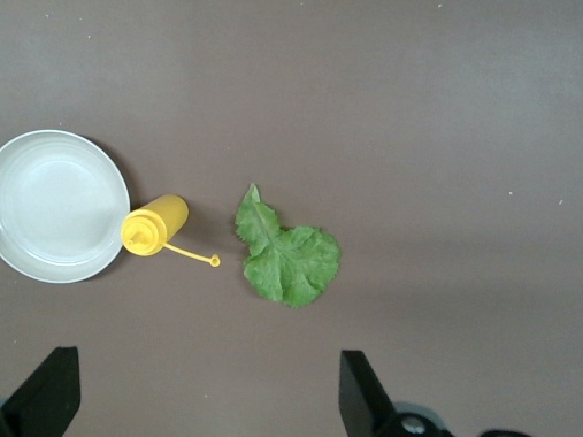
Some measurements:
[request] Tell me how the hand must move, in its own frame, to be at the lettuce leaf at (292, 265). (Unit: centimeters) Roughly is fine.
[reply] 8 cm to the right, 7 cm down, 40 cm forward
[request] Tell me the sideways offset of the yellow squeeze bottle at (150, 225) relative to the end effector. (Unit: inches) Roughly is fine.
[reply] 3 in to the left
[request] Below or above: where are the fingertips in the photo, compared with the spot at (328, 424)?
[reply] above
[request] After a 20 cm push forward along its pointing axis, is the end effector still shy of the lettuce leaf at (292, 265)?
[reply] yes
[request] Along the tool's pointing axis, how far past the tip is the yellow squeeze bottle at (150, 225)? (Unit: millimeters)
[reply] 276 mm
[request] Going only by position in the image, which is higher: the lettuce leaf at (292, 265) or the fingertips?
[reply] the lettuce leaf at (292, 265)
